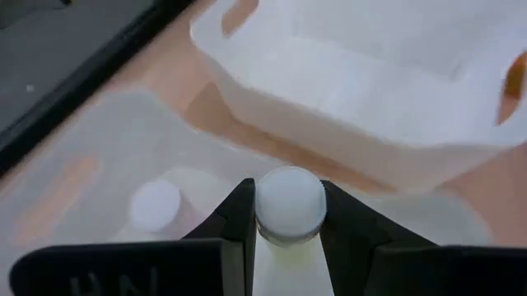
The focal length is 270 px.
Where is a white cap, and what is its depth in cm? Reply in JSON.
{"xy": [290, 202], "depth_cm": 9.5}
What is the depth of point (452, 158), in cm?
12.7
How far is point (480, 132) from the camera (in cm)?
17.5
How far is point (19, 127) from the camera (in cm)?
22.0
